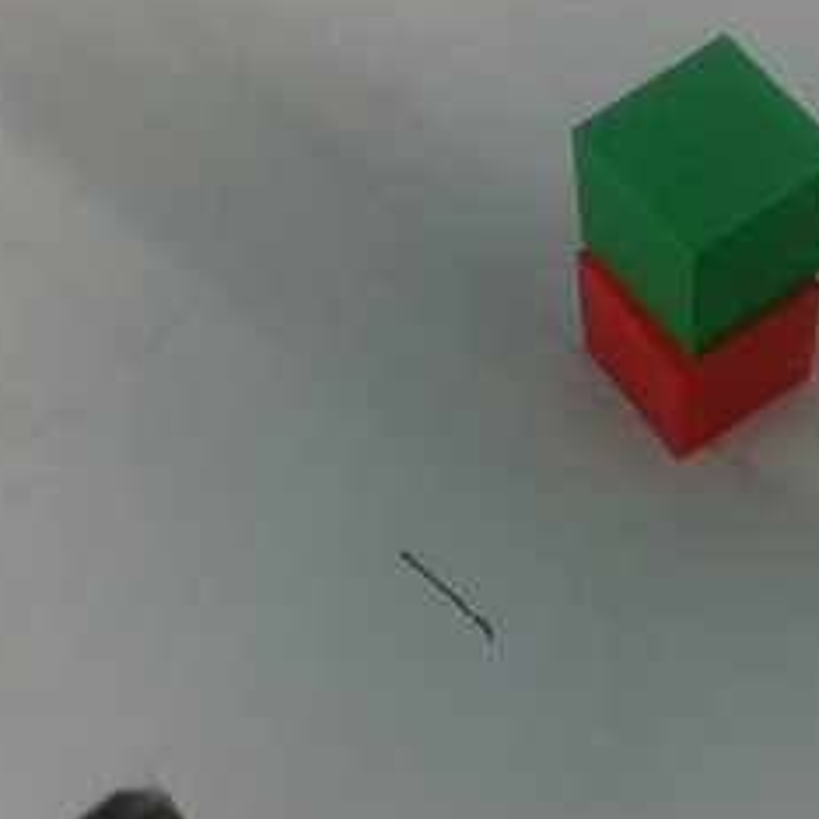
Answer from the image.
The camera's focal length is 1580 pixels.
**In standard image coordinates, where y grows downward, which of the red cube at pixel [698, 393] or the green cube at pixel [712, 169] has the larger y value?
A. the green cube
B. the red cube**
B

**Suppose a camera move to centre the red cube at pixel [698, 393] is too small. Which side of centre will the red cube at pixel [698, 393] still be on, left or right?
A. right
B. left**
A

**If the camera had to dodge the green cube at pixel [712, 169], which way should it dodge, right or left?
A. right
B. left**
B

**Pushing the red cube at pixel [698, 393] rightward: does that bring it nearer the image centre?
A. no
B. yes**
A

